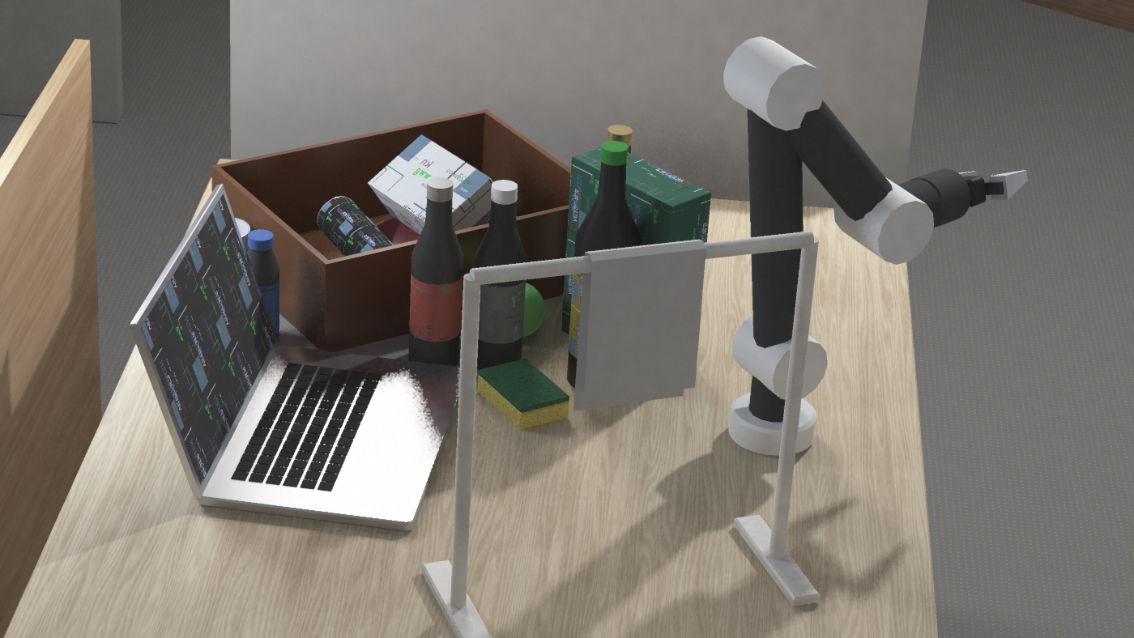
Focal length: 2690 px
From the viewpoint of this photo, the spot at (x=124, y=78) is 5.62 meters away.
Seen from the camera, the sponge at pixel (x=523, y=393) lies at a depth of 3.07 meters.
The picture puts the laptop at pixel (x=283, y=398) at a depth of 3.06 meters.
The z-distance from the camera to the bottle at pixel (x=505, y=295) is 3.12 meters.
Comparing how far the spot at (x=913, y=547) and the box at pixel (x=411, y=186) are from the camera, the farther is the box at pixel (x=411, y=186).
